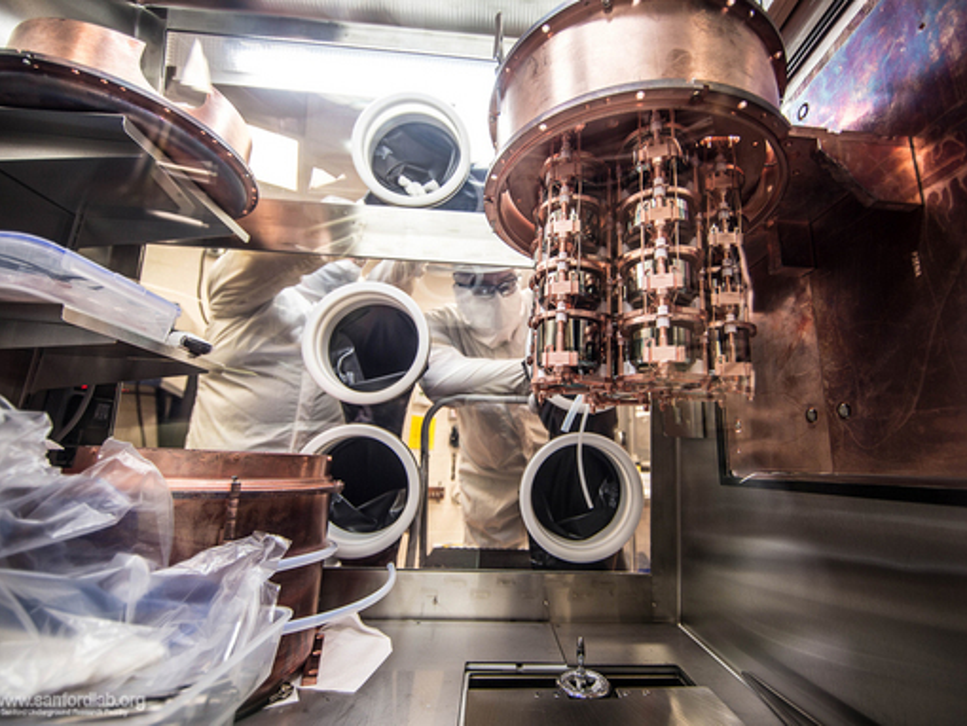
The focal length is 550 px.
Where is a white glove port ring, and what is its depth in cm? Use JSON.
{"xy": [406, 472], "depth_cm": 115.8}
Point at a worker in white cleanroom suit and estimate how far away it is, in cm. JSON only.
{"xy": [486, 370], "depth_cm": 124.3}
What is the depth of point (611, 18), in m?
0.68
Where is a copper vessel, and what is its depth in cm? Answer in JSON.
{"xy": [245, 512], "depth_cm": 76.6}
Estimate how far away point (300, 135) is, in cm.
132.1
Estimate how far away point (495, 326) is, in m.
1.29
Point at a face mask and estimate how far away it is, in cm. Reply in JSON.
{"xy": [492, 315], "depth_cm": 128.6}
